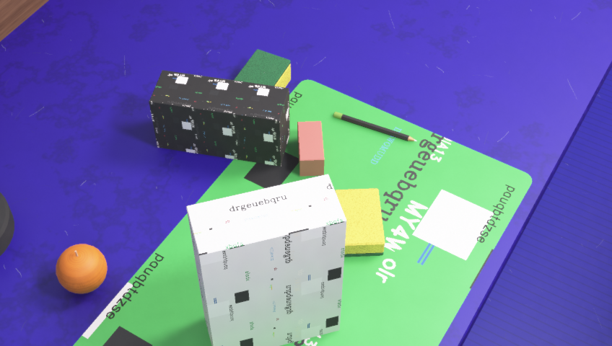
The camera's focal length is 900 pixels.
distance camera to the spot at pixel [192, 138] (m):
1.2
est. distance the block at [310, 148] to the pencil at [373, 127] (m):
0.1
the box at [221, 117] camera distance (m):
1.2
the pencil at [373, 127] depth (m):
1.3
